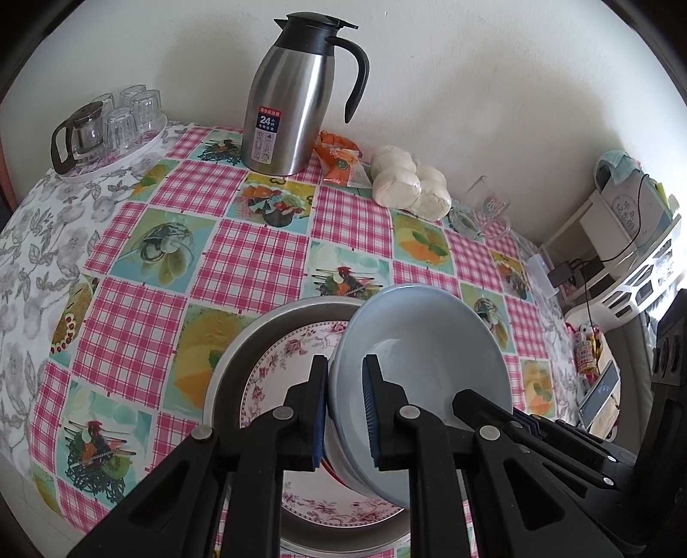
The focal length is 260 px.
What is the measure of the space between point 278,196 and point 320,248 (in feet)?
0.368

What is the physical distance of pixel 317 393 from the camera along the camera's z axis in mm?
91

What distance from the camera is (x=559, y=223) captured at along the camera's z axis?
59.9cm

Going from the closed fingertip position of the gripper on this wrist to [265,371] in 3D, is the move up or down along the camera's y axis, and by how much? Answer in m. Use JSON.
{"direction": "down", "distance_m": 0.026}

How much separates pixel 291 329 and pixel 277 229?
172 millimetres

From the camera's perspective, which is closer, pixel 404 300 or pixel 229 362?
pixel 404 300

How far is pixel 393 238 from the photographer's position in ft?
1.312

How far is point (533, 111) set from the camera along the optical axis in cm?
35.8

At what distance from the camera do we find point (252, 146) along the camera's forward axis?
1.156ft

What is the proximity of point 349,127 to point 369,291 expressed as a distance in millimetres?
372

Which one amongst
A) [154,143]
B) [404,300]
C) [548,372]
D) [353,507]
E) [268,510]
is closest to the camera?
[268,510]

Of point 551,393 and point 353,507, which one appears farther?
point 551,393

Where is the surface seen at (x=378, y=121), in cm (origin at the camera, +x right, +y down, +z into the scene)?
(7.4, -36.0, 45.6)

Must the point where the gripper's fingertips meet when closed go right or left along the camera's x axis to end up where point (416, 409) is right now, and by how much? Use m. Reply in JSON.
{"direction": "right", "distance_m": 0.025}

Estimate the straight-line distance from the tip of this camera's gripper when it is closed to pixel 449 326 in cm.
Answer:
7.0

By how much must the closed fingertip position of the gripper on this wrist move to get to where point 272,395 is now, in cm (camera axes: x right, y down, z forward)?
(-5.8, 4.8, 7.1)

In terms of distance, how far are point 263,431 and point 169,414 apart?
0.196m

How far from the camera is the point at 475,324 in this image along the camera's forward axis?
14.5 cm

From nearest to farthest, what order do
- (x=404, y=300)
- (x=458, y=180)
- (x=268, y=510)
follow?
(x=268, y=510)
(x=404, y=300)
(x=458, y=180)

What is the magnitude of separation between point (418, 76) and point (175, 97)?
1.687 ft

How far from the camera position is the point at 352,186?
16.70 inches

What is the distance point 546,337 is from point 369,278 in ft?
1.396

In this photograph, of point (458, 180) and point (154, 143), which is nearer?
point (154, 143)

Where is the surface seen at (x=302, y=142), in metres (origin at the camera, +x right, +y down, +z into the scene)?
(-0.063, -0.243, 0.366)

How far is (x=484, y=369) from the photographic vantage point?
5.64 inches

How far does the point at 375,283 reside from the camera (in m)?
0.347

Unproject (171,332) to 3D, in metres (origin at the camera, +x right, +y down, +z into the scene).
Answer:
(-0.176, 0.038, 0.228)
